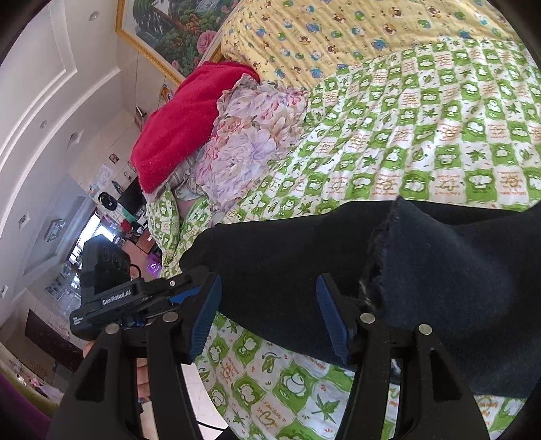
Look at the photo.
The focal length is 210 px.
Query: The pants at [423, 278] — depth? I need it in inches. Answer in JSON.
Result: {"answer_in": 3.8}
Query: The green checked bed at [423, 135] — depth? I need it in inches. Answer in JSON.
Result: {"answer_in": 8.2}
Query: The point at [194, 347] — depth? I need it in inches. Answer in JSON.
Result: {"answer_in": 2.7}
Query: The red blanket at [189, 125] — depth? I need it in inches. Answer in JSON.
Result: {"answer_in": 20.3}
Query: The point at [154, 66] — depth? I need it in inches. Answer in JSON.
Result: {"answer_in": 44.5}
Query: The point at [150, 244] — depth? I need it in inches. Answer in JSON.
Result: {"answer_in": 87.5}
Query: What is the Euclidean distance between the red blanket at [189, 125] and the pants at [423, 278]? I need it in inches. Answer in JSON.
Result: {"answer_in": 23.9}
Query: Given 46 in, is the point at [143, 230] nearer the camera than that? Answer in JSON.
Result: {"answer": false}
